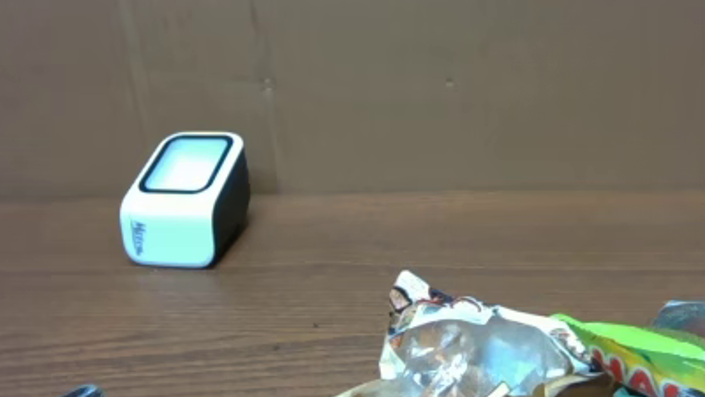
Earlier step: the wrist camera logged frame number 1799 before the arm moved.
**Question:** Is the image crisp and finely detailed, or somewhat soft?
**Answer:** The image is somewhat soft, with fine details slightly blurred.

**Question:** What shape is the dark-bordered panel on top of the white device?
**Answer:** A rounded rectangle

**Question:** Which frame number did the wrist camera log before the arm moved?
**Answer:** The wrist camera logged frame number 1799.

**Question:** Estimate the true distance between the point at 508,254 and the white scanner at 184,198. Answer in centimetres.
**Answer:** 28.9

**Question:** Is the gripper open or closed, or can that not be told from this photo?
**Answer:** It can't be told

**Question:** please estimate depth for the point at 533,34
Answer in centimetres.
**Answer:** 56.0

